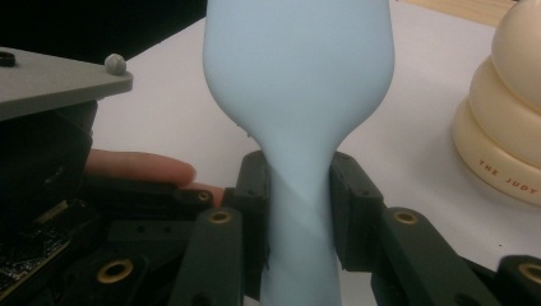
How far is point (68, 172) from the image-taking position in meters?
0.08

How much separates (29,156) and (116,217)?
4.7 cm

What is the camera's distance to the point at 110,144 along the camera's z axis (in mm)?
282

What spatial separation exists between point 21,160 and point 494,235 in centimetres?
23.6

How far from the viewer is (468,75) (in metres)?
0.26

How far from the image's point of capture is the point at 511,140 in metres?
0.15

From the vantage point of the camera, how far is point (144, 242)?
3.93 inches

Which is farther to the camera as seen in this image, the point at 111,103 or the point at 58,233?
the point at 111,103

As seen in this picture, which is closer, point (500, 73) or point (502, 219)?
point (500, 73)

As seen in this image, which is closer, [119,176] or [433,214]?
[119,176]

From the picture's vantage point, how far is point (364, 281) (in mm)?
171

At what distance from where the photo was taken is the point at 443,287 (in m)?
0.05

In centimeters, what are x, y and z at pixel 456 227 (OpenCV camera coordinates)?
(12.2, 4.9, 18.1)

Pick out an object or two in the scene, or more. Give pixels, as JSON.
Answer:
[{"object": "pale blue hairbrush", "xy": [300, 115]}]

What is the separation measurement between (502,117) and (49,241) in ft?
0.71

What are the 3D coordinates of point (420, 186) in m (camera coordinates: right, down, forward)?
(0.110, 0.025, 0.202)

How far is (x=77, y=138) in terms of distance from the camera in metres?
0.08

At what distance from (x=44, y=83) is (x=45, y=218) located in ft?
0.16
